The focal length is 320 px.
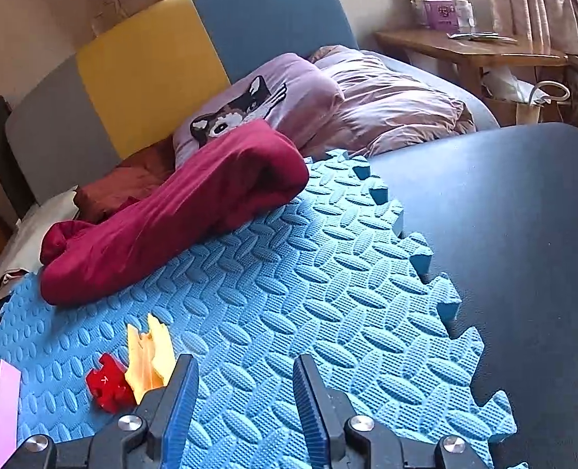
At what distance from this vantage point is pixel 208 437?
0.16 m

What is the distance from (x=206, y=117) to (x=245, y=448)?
0.69 meters

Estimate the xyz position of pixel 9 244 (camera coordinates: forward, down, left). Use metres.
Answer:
(0.669, -0.004, 0.817)

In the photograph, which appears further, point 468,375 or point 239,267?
point 239,267

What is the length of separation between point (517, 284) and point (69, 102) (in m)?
1.06

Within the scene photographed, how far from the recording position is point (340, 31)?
0.75 metres

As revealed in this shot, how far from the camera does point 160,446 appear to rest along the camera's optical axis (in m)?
0.06

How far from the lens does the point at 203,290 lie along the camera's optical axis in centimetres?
25.4

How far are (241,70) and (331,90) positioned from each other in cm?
41.2

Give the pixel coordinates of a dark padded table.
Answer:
(562,280)

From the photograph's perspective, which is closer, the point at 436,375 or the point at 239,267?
the point at 436,375

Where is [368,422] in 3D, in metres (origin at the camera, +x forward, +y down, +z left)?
(0.075, 0.051, -0.024)

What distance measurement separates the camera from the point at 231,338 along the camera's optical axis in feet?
0.69

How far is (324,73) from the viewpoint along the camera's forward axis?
519 millimetres

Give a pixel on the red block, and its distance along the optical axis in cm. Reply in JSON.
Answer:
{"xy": [108, 383], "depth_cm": 18.4}

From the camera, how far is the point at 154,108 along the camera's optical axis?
30.48 inches

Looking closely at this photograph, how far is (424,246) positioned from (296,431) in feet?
0.53

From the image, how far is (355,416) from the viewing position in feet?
0.26

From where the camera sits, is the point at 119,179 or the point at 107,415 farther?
the point at 119,179

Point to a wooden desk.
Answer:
[469,48]
